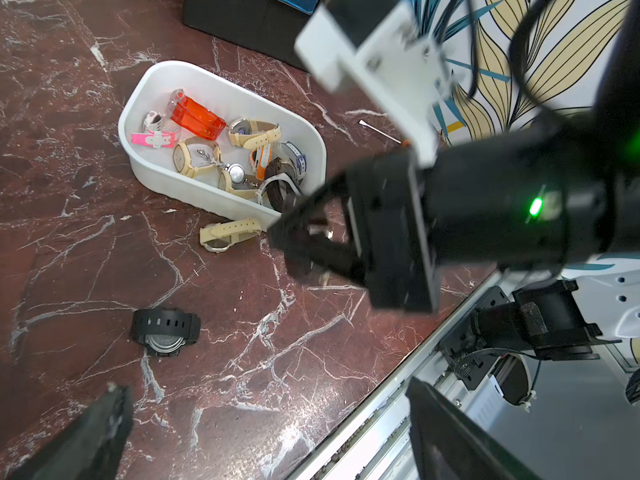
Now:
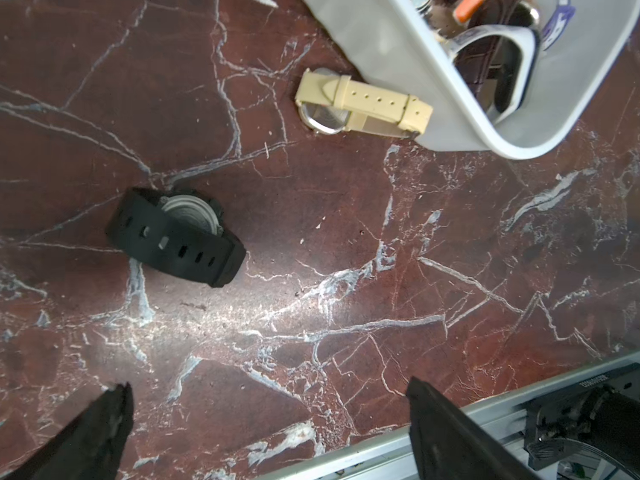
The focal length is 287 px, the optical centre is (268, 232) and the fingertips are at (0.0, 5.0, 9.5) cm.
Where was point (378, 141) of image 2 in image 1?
[252, 241]
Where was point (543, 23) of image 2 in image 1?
[295, 164]
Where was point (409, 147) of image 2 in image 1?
[269, 237]
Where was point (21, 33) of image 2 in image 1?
[60, 276]
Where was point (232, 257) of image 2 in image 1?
[192, 321]
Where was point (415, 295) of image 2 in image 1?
[318, 310]
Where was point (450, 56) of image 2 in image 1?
[258, 195]
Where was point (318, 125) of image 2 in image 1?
[217, 249]
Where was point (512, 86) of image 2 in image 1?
[294, 192]
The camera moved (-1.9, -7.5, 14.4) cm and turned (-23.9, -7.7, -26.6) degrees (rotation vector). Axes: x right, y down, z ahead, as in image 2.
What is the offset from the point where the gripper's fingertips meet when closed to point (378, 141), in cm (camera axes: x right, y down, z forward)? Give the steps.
In image 1: (252, 241)
Lens distortion: small
Corrected for the turn = (252, 241) rotated by (23.9, 7.7, 26.6) degrees = (317, 120)
Shift in x = 317 - 378 = -61 px
Pixels from centre = 317 - 268 = 49 px
Depth = (focal length × move right - pixels from centre × move ahead) / shift = (287 × (-1.9) - 49 × 14.4) / (-61) = (-545.3 - 705.6) / (-61) = -1250.9 / (-61) = 20.5 cm
Right of the camera ≈ 7.8 cm
Down from the camera ≈ -6.1 cm
From the fingertips = (right, down, depth) - fingertips = (7.8, -6.1, 20.5) - (0.0, 5.0, 9.5) = (7.8, -11.1, 11.0) cm
Between the fingers? no
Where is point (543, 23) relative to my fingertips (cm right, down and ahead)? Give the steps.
In image 1: (295, 164)
Lens distortion: small
Corrected for the turn = (295, 164) rotated by (23.9, 7.7, 26.6) degrees = (410, 51)
Shift in x = 410 - 543 = -133 px
Pixels from centre = 410 - 268 = 142 px
Depth = (focal length × move right - pixels from centre × move ahead) / shift = (287 × (-1.9) - 142 × 14.4) / (-133) = (-545.3 - 2044.8) / (-133) = -2590.1 / (-133) = 19.5 cm
Right of the camera ≈ 18.7 cm
Down from the camera ≈ -13.4 cm
From the fingertips = (right, down, depth) - fingertips = (18.7, -13.4, 19.5) - (0.0, 5.0, 9.5) = (18.7, -18.4, 10.0) cm
Between the fingers? no
